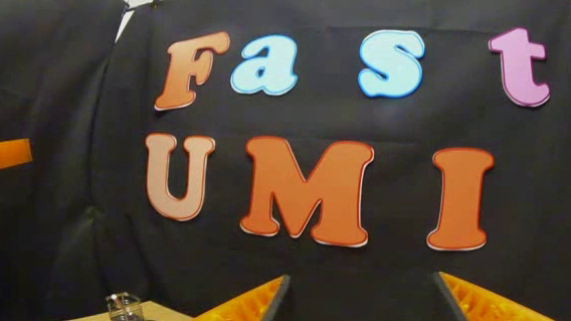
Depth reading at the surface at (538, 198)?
59.8 cm

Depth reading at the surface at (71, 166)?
95.3 cm

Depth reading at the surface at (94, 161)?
98.2 cm

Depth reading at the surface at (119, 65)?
105.2 cm

